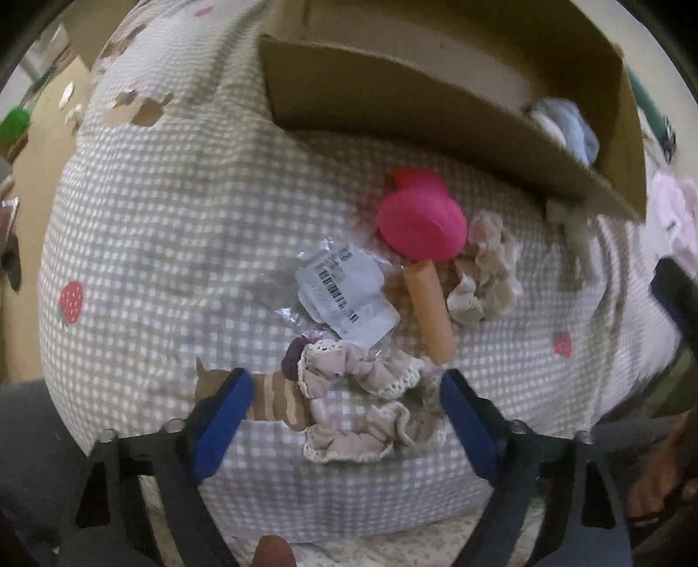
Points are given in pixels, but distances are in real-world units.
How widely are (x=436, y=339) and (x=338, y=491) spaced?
9.3 centimetres

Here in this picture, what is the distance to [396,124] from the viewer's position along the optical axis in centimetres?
11.3

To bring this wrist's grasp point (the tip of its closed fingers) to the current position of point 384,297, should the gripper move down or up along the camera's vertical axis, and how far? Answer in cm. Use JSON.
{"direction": "up", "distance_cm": 3.4}

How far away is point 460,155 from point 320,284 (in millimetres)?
116

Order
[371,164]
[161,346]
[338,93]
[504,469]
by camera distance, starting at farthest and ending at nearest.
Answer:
1. [371,164]
2. [161,346]
3. [338,93]
4. [504,469]

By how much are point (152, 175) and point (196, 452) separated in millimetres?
141

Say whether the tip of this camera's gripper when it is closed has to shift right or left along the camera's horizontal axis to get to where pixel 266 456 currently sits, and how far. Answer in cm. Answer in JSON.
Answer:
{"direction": "left", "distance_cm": 3.7}

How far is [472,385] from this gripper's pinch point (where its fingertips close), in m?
0.078

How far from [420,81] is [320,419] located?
139 millimetres

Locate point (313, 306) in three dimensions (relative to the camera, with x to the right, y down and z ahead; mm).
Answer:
(-15, 5, 125)

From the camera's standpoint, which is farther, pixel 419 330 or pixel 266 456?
pixel 419 330

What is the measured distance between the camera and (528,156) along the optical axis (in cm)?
10.1

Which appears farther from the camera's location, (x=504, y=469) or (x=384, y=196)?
(x=384, y=196)

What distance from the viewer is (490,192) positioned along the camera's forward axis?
0.492 feet

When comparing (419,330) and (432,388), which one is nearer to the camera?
(432,388)

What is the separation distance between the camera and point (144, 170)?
0.359 ft

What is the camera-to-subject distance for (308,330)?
0.411 feet

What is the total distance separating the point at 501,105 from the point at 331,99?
6.9cm

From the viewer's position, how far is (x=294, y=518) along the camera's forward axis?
0.111m

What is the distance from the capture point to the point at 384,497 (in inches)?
4.60

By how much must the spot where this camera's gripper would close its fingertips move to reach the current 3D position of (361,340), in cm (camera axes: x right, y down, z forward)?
(0.8, -1.3, 0.2)

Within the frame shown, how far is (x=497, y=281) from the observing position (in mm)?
132

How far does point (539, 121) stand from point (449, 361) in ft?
0.622

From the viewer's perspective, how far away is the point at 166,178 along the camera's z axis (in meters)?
0.113

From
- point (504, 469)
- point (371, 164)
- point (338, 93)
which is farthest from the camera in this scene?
point (371, 164)

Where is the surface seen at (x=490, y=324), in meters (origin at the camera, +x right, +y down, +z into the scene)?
(0.090, 0.017, 0.150)

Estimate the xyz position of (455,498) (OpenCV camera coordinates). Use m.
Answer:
(0.074, 0.136, 0.132)
